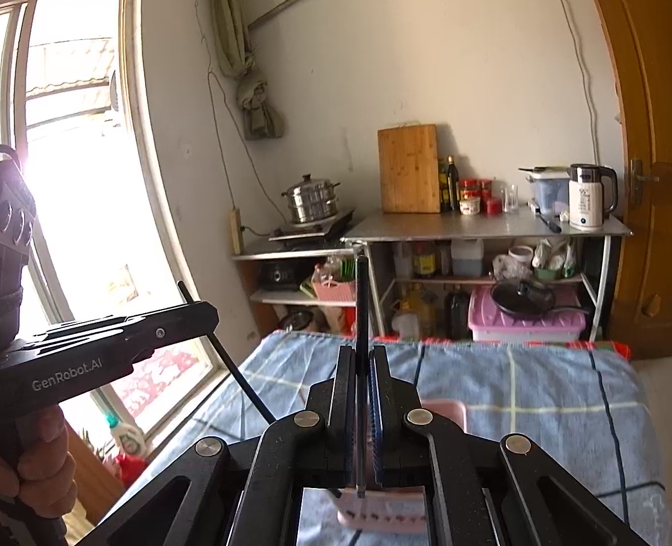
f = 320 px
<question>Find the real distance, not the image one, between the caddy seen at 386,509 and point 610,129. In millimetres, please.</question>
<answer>1721 millimetres</answer>
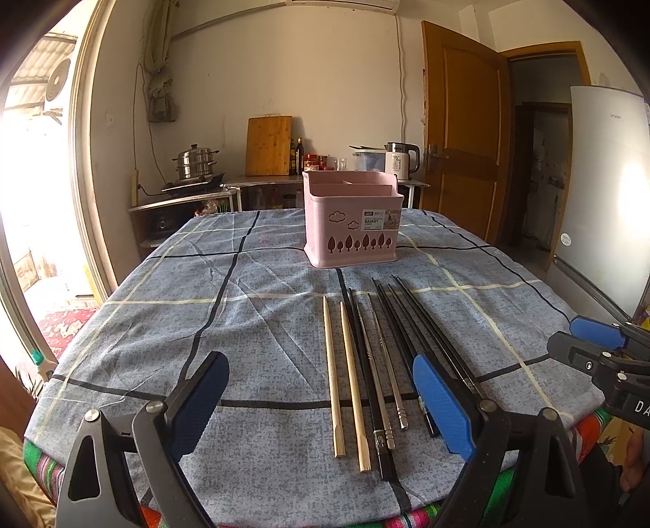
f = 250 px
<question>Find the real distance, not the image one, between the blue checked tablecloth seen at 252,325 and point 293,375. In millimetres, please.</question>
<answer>81 millimetres</answer>
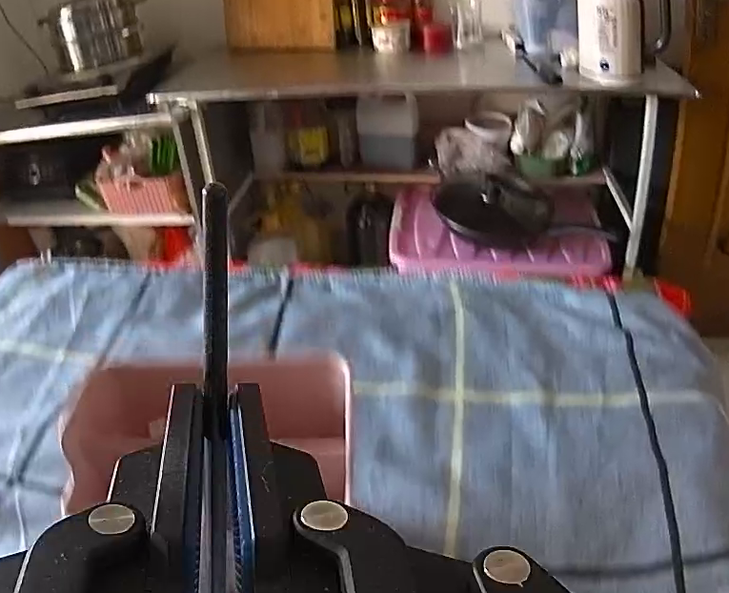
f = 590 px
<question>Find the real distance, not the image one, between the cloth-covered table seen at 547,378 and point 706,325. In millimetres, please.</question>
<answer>1312 millimetres</answer>
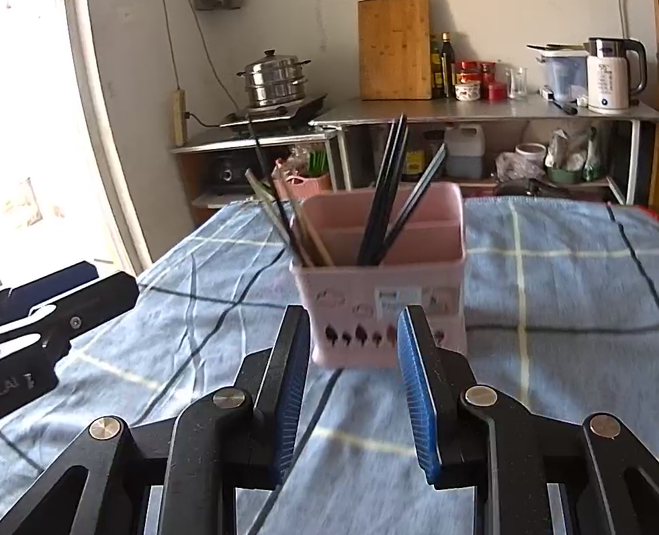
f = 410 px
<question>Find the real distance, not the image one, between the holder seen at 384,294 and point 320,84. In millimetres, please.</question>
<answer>1624 millimetres</answer>
